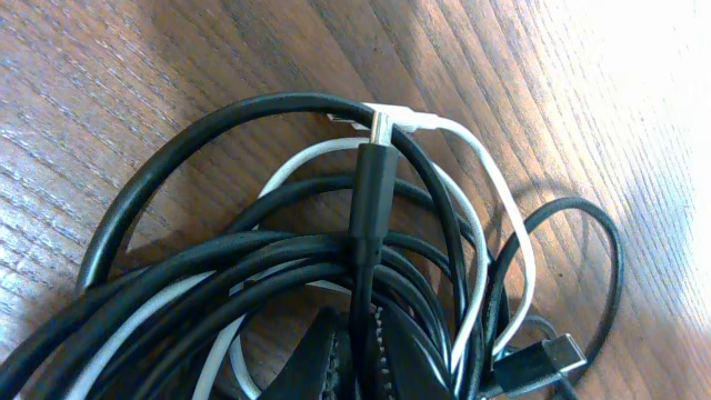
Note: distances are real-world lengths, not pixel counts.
1. How far is it from the spot at pixel (468,162) over to the spot at pixel (208,172)?
Just about 8.6 centimetres.
2. For my depth test, please say which of the spot at pixel (449,189) and the spot at pixel (539,222) is the farther object.
That would be the spot at pixel (539,222).
3. Which is nearer to us in this shot, the spot at pixel (208,172) or the spot at pixel (620,260)?
the spot at pixel (208,172)
4. Can you measure the spot at pixel (624,290) to the spot at pixel (539,222)?
Roughly 10.9 centimetres in a straight line.
5. distance camera the spot at pixel (624,290)
Somewhere near 20.8 centimetres.
6. what is distance between the spot at pixel (449,189) and the spot at pixel (81,265)
About 9.8 centimetres, straight-line.
7. Which is closest to the camera between the spot at pixel (81,265) and the spot at pixel (468,162)?
The spot at pixel (81,265) is nearer the lens.
